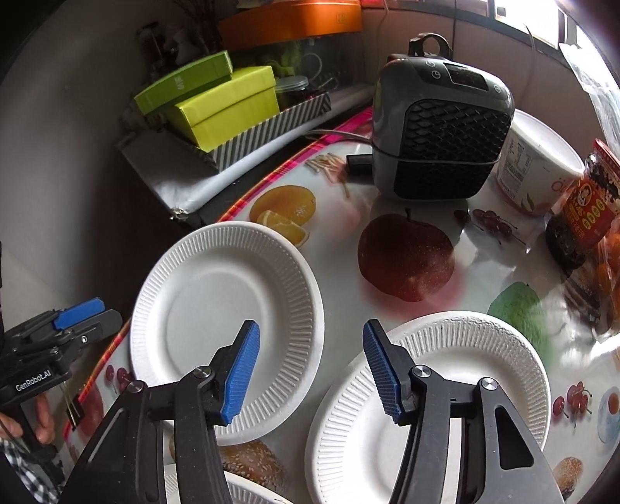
the surface at (485, 143) distance from viewpoint = 12.7 cm.
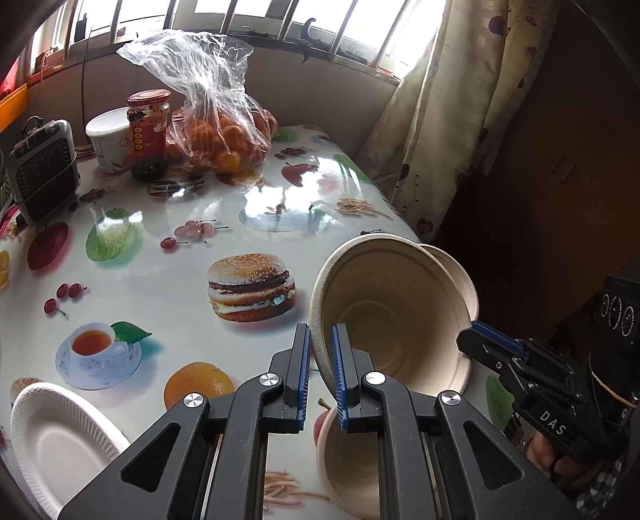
the surface at (315, 241) distance from viewpoint = 32.5 cm.
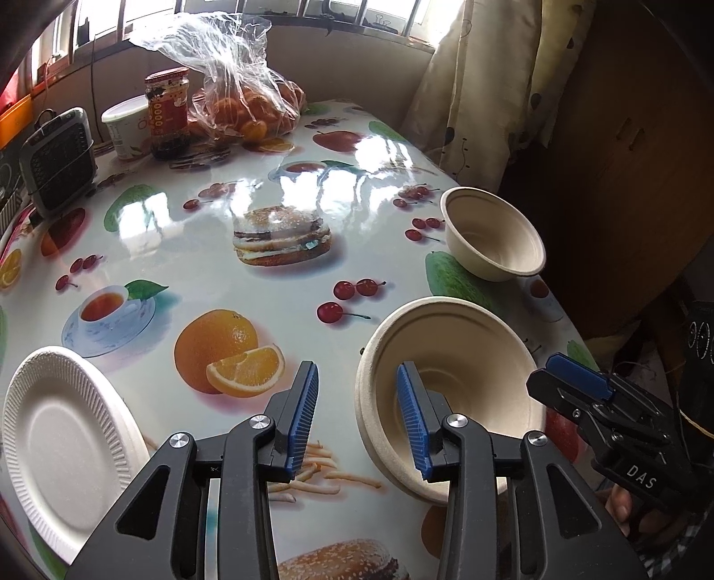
the surface at (501, 151) distance from viewpoint = 45.9 cm.
